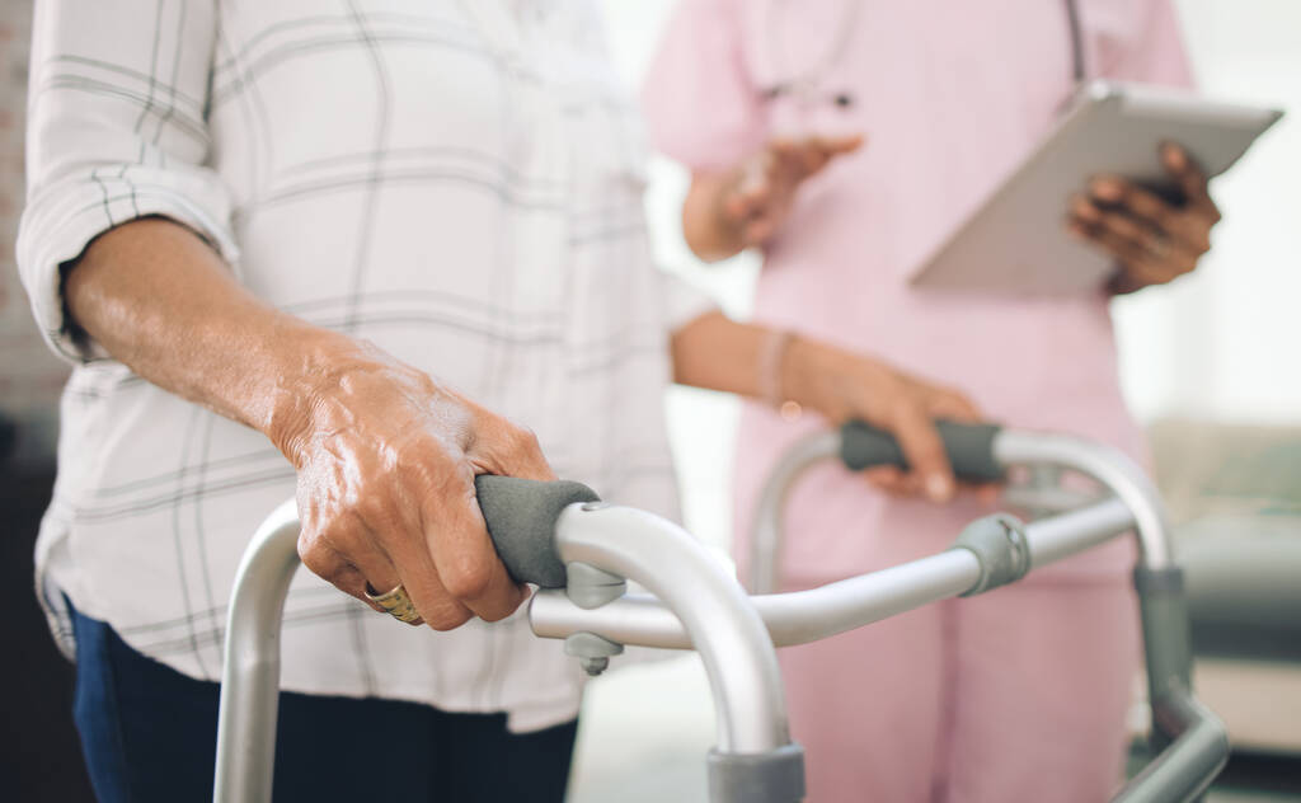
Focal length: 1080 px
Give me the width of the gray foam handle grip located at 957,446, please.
About 3.8 cm

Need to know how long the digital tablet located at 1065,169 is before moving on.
About 27.1 cm

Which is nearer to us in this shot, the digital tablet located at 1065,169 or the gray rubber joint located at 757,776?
The gray rubber joint

